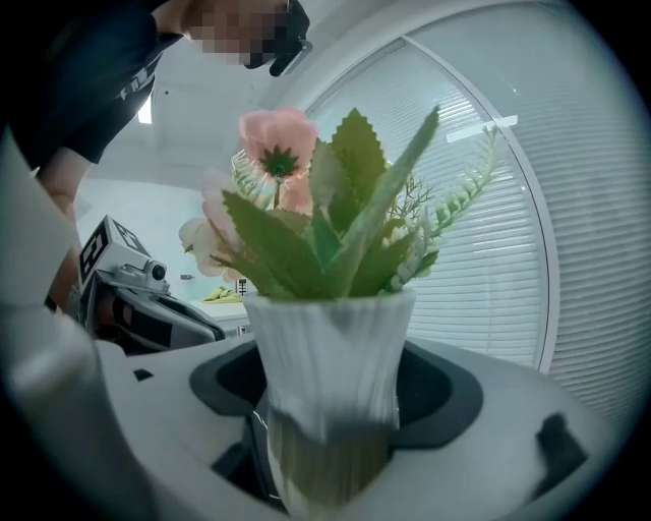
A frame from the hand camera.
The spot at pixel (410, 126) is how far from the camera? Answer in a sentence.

I'd say 47.8 centimetres.

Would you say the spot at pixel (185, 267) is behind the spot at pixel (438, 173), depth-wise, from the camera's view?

yes

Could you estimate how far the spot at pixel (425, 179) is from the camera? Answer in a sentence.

It's 45.4 centimetres away.

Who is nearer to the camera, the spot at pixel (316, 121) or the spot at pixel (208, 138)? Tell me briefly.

Looks like the spot at pixel (316, 121).

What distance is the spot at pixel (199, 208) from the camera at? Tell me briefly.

Close to 250.6 centimetres.

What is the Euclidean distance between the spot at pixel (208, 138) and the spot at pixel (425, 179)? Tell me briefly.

402.2 centimetres

